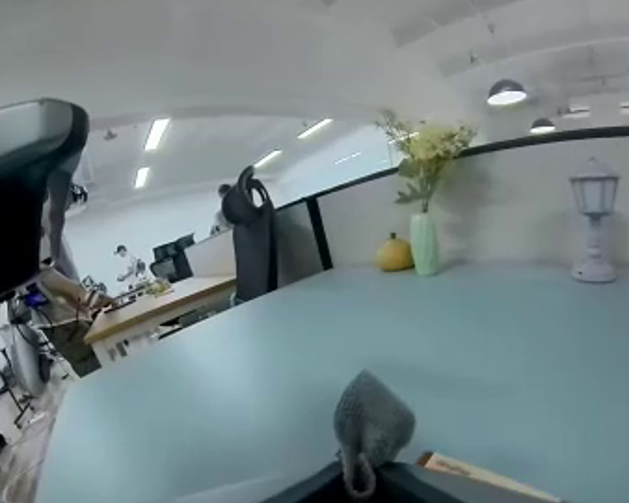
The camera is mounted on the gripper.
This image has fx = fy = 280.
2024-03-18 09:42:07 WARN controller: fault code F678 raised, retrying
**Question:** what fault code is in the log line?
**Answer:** the fault code is F678.

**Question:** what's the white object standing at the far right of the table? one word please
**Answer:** lantern

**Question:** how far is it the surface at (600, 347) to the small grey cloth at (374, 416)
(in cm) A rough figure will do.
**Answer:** About 25 centimeters, straight-line.

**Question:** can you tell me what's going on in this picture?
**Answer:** a gripper holds a grey cloth over a pale blue table with some decorations along the back, in a bright office-like room with people in the background.

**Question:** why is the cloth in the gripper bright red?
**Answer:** it isn't red, the cloth in the gripper is grey.

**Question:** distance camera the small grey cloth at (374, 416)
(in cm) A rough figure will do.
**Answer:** Around 9 centimeters.

